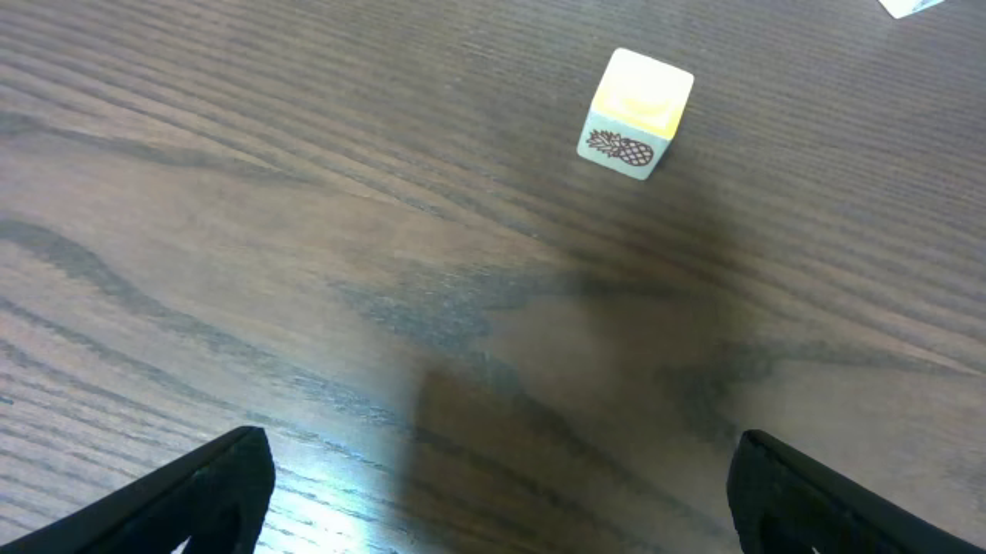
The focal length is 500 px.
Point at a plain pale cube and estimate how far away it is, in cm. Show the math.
Pixel: (644, 86)
Edges: (614, 168), (655, 60)
Size in the image = √((655 − 614)² + (168 − 60)²) = 116 px
Physical size ≈ 4.0 cm
Depth = focal length × physical size / size in the image = 500 × 4.0 / 116 = 17.2 cm
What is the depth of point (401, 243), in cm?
18.5
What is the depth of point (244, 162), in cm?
19.3
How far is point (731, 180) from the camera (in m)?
0.197
